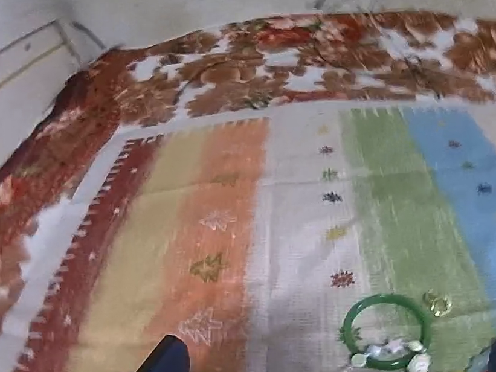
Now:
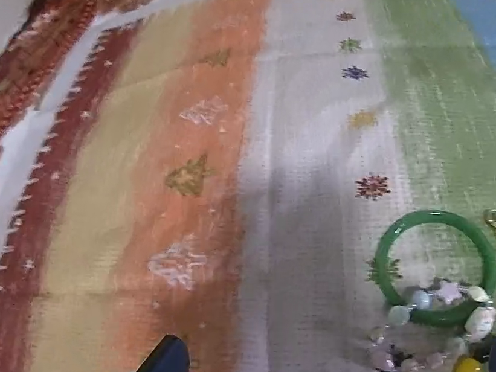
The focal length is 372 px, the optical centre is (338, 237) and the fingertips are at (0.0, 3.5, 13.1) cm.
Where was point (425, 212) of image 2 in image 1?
[379, 295]
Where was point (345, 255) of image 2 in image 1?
[322, 324]
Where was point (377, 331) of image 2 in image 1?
[343, 370]
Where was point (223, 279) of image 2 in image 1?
[234, 338]
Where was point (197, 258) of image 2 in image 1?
[215, 323]
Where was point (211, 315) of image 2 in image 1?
[225, 362]
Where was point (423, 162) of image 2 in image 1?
[379, 262]
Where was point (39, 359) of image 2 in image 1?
out of view
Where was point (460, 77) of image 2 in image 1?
[410, 198]
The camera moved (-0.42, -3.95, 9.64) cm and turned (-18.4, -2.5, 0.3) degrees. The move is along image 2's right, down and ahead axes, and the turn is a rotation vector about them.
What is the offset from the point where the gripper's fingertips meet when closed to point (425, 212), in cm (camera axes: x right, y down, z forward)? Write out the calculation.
Same point in image 1: (379, 295)
Lens distortion: small
With the camera's turn undone = (379, 295) rotated by (18.4, 2.5, -0.3) degrees = (396, 174)
Disparity in y = 174 - 212 = -38 px
Pixels from centre = 174 - 237 = -63 px
Depth = (focal length * move down - pixels from centre * move ahead) / disparity = (372 * (-3.95) - (-63) * 9.64) / (-38) = (-1469.4 - (-607.32)) / (-38) = -862.08 / (-38) = 22.7 cm
Right of the camera = (x - centre x) * depth / focal length = (425 - 338) * 22.7 / 372 = 5.3 cm
Down from the camera = (y - centre y) * depth / focal length = (212 - 237) * 22.7 / 372 = -1.5 cm
From the fingertips = (right, down, depth) - fingertips = (5.3, -1.5, 22.7) - (0.0, 3.5, 13.1) = (5.3, -5.0, 9.6) cm
Is that point where the fingertips would close? no
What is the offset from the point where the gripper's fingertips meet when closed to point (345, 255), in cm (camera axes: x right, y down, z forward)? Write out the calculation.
Same point in image 1: (322, 324)
Lens distortion: small
With the camera's turn undone = (322, 324) rotated by (18.4, 2.5, -0.3) degrees = (339, 203)
Disparity in y = 203 - 255 = -52 px
Pixels from centre = 203 - 237 = -34 px
Depth = (focal length * move down - pixels from centre * move ahead) / disparity = (372 * (-3.95) - (-34) * 9.64) / (-52) = (-1469.4 - (-327.76)) / (-52) = -1141.64 / (-52) = 22.0 cm
Right of the camera = (x - centre x) * depth / focal length = (345 - 338) * 22.0 / 372 = 0.4 cm
Down from the camera = (y - centre y) * depth / focal length = (255 - 237) * 22.0 / 372 = 1.1 cm
From the fingertips = (right, down, depth) - fingertips = (0.4, 1.1, 22.0) - (0.0, 3.5, 13.1) = (0.4, -2.4, 8.9) cm
Is that point where the fingertips would close? no
